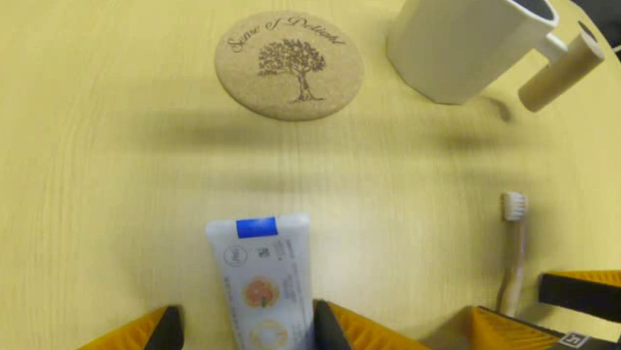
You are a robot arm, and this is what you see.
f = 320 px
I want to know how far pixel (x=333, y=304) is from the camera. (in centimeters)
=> 14.1
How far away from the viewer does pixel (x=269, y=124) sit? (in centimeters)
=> 17.7
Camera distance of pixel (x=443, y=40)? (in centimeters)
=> 15.8
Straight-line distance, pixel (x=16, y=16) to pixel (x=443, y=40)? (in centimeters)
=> 38.1
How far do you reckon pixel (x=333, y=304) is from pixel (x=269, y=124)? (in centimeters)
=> 11.6
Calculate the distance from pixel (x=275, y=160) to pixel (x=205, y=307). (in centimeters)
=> 9.7
